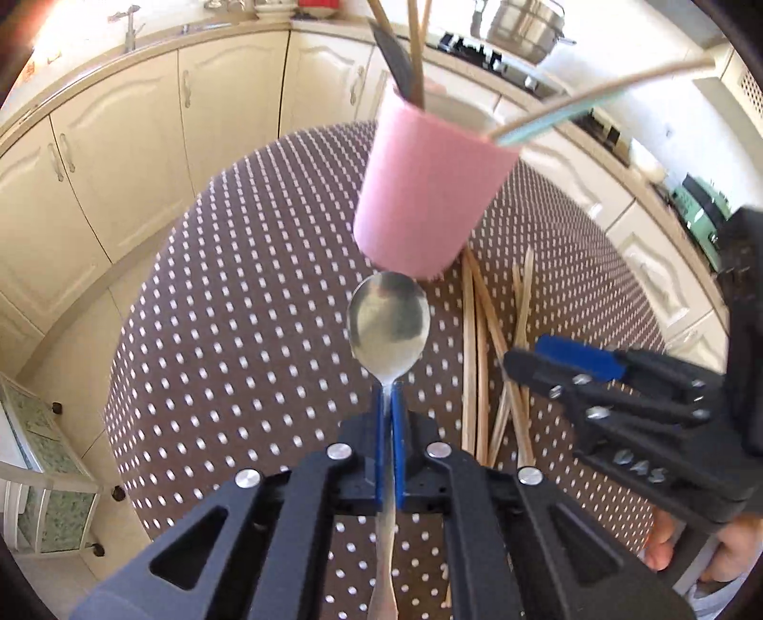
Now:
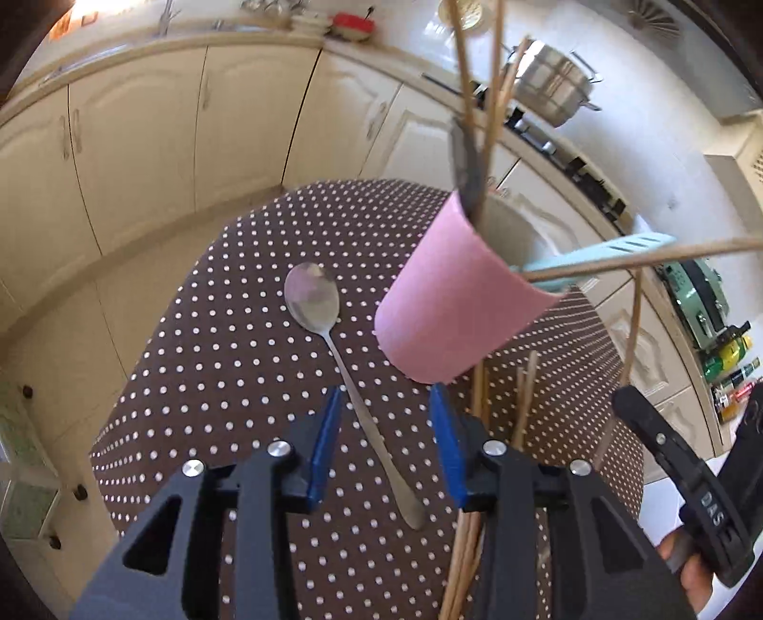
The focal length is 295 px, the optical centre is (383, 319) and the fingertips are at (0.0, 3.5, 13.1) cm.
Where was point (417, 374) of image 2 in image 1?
[403, 266]
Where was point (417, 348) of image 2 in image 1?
[393, 234]
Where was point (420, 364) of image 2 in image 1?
[402, 253]
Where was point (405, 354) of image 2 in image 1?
[385, 246]
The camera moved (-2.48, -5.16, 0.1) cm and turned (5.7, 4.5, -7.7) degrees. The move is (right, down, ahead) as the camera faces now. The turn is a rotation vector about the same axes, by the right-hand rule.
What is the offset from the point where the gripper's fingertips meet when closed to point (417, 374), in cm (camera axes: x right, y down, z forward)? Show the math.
Same point in image 1: (403, 266)
Lens distortion: small
Corrected for the turn = (403, 266) rotated by (-5.7, -4.5, 7.7) degrees = (385, 297)
Shift in y = 297 - 374 = -77 px
Pixels from centre = 297 - 319 = -22 px
Depth = (focal length * move down - pixels from centre * move ahead) / shift = (295 * (-5.16) - (-22) * 0.1) / (-77) = (-1522.2 - (-2.2)) / (-77) = -1520 / (-77) = 19.7 cm
Right of the camera = (x - centre x) * depth / focal length = (417 - 383) * 19.7 / 295 = 2.3 cm
Down from the camera = (y - centre y) * depth / focal length = (374 - 319) * 19.7 / 295 = 3.7 cm
Offset = (right, down, depth) - fingertips = (2.3, 3.7, 19.7) - (0.0, 3.5, 13.1) = (2.3, 0.2, 6.6) cm
Between the fingers? no
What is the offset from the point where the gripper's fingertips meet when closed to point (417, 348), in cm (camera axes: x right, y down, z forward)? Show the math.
Same point in image 1: (393, 234)
Lens distortion: small
Corrected for the turn = (393, 234) rotated by (-5.7, -4.5, 7.7) degrees = (379, 265)
Shift in y = 265 - 348 = -83 px
Pixels from centre = 265 - 319 = -54 px
Depth = (focal length * move down - pixels from centre * move ahead) / shift = (295 * (-5.16) - (-54) * 0.1) / (-83) = (-1522.2 - (-5.4)) / (-83) = -1516.8 / (-83) = 18.3 cm
Right of the camera = (x - centre x) * depth / focal length = (417 - 383) * 18.3 / 295 = 2.1 cm
Down from the camera = (y - centre y) * depth / focal length = (348 - 319) * 18.3 / 295 = 1.8 cm
Offset = (right, down, depth) - fingertips = (2.1, 1.8, 18.3) - (0.0, 3.5, 13.1) = (2.1, -1.7, 5.2) cm
Between the fingers? no
